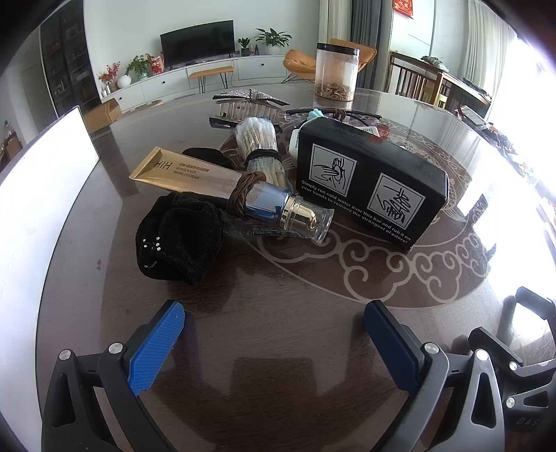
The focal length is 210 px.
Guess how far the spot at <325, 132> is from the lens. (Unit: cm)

11.5 cm

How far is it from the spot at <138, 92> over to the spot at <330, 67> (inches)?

109.5 in

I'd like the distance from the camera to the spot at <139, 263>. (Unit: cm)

9.2 cm

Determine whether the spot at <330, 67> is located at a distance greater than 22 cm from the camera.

yes

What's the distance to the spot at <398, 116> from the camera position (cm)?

31.1 cm

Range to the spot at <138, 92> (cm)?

180.5 cm

